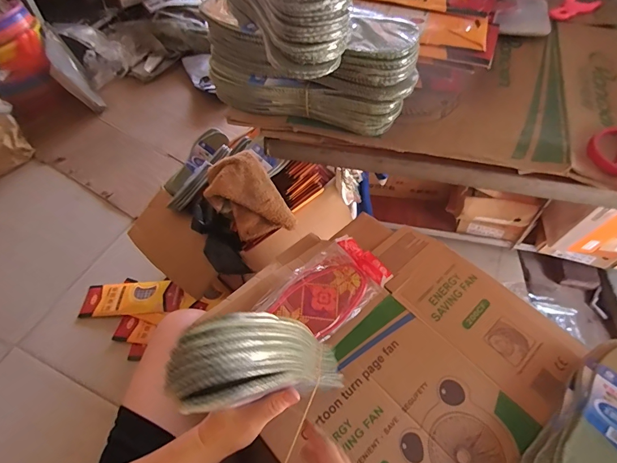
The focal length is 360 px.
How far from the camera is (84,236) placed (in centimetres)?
119.5

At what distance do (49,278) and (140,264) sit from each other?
0.866 ft

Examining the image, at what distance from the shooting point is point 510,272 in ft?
3.837

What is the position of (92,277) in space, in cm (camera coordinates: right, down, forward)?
(-66.8, 14.3, 112.7)

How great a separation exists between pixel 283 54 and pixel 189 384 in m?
0.270

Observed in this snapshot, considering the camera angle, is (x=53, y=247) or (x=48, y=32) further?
(x=48, y=32)

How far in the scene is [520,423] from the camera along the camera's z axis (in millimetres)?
463

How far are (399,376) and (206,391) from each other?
340 millimetres

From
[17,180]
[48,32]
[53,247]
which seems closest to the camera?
[53,247]

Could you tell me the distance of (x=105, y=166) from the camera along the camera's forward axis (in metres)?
1.445

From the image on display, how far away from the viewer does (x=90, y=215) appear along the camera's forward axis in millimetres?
1246

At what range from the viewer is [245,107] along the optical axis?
1.384ft

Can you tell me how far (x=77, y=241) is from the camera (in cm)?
118.3

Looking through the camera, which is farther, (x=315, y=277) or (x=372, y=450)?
(x=315, y=277)

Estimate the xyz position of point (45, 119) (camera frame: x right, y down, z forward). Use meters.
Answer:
(-1.054, -0.448, 1.461)

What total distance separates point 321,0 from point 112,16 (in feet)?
6.982

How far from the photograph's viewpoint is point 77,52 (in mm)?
1654

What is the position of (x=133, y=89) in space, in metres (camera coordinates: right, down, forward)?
(-0.811, -0.656, 1.686)

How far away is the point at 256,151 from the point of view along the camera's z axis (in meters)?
0.858

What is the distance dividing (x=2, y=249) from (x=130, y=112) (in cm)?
74.3

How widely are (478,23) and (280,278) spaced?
42.0 centimetres

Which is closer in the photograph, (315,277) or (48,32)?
(315,277)

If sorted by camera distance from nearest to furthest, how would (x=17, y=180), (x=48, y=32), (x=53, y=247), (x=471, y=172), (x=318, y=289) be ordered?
(x=471, y=172)
(x=318, y=289)
(x=53, y=247)
(x=17, y=180)
(x=48, y=32)
